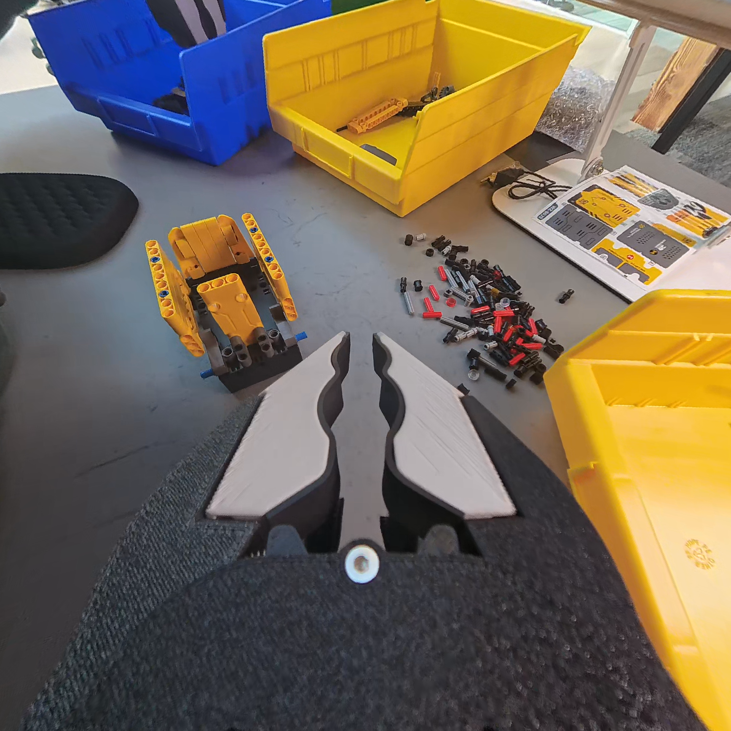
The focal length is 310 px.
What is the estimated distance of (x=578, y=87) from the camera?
390 mm

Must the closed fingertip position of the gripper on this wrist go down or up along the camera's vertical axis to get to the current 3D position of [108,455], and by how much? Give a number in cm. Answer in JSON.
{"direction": "down", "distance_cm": 7.4}

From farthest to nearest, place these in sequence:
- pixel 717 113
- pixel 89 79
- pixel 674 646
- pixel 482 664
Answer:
pixel 717 113, pixel 89 79, pixel 674 646, pixel 482 664

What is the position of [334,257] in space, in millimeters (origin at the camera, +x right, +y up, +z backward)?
(-30, 104, -298)

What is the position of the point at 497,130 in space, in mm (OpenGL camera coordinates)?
(146, 261, -340)

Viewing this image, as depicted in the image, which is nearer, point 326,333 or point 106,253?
point 326,333

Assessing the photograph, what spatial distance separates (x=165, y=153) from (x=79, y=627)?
0.473m

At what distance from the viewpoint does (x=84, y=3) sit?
0.347 meters

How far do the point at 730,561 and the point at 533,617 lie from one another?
0.234m

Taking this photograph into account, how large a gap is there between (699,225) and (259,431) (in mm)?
471

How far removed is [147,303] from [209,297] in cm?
14.0

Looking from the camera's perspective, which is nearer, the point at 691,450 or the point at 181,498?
the point at 181,498

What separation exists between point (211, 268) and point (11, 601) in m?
0.225

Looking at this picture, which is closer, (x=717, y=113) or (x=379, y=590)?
(x=379, y=590)

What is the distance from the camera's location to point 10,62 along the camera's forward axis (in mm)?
2187

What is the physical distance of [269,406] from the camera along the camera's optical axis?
9.1 centimetres

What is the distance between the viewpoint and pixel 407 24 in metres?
0.395

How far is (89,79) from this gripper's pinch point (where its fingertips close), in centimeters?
52.7

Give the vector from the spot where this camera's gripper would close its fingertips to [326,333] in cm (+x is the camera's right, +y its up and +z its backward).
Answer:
(-3.2, 1.2, -10.1)

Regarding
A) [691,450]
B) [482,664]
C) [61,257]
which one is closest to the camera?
[482,664]

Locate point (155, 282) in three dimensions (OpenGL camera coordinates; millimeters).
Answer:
(-124, 49, -182)

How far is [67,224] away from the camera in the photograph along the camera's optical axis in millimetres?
286

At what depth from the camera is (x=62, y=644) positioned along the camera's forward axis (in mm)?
155

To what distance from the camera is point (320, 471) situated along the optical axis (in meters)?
0.071

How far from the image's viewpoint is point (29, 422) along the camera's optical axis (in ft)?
0.697

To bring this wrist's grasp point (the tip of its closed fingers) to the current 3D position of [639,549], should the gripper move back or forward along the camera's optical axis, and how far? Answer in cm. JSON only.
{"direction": "back", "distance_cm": 1.9}

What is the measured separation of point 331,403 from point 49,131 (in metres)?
0.607
